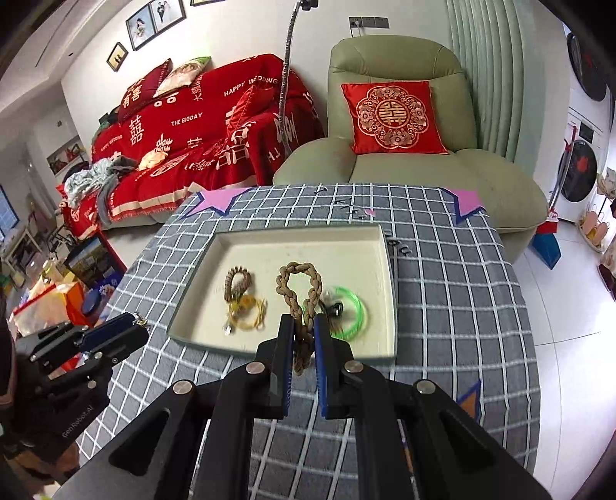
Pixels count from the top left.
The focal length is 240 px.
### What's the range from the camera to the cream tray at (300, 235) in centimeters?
It's 37.5 centimetres away.

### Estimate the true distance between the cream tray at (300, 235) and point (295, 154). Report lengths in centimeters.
Estimated: 52.4 centimetres.

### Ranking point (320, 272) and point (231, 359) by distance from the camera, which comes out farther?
Point (320, 272) is the farther one.

